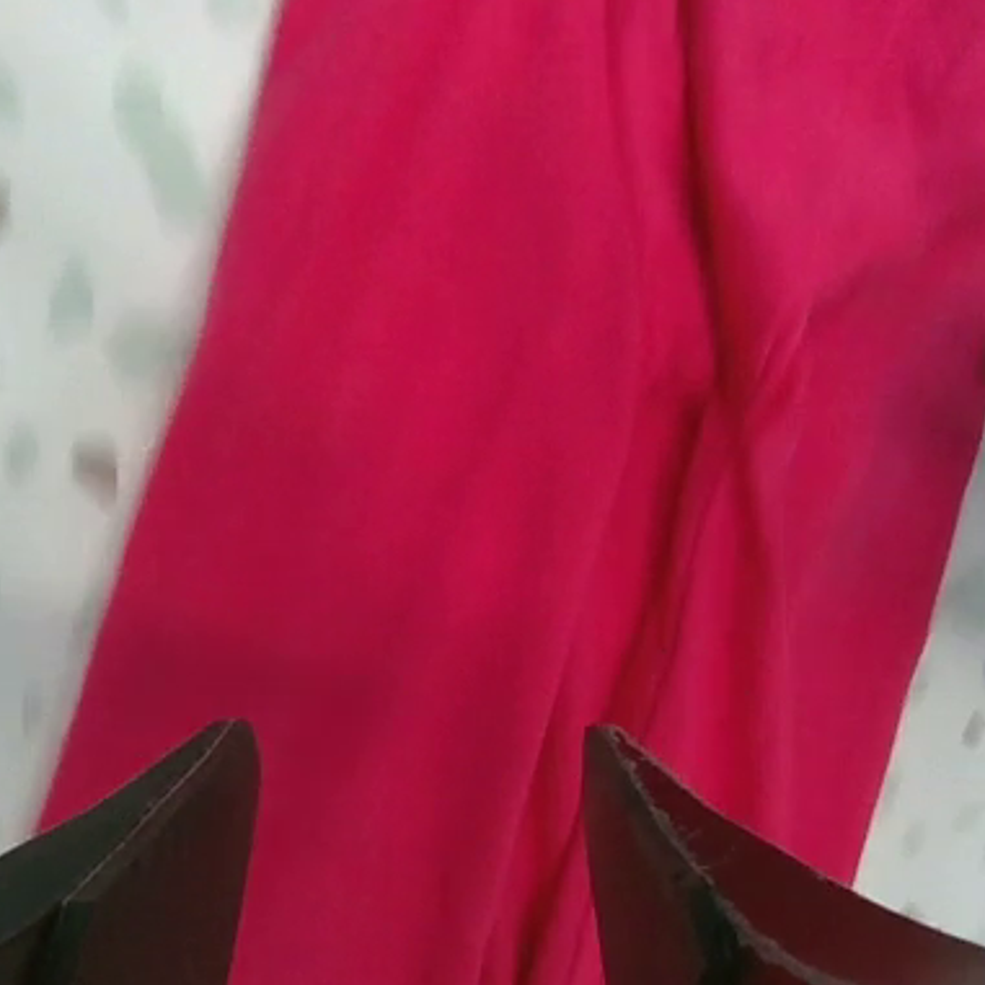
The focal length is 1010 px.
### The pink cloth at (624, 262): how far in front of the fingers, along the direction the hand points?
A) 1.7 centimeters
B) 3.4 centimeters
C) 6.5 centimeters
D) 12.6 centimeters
D

